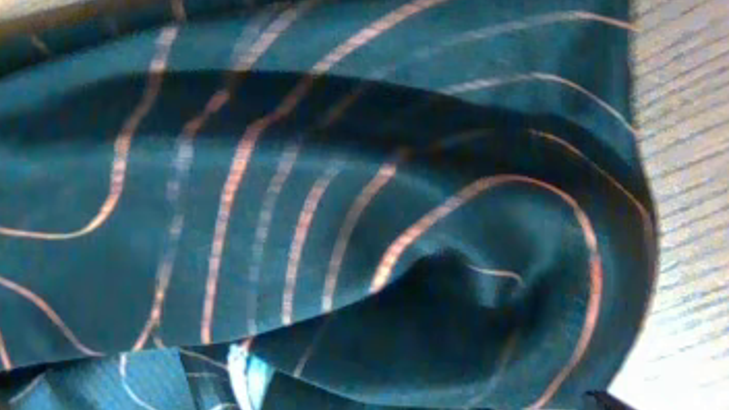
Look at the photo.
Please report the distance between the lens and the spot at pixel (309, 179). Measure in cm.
13.0 cm.
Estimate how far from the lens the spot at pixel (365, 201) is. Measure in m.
0.131 m.
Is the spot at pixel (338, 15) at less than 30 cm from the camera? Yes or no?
Yes.
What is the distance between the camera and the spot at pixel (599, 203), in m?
0.134 m.
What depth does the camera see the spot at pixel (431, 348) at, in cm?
14.3 cm.
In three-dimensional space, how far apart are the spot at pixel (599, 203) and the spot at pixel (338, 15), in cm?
6.1 cm.
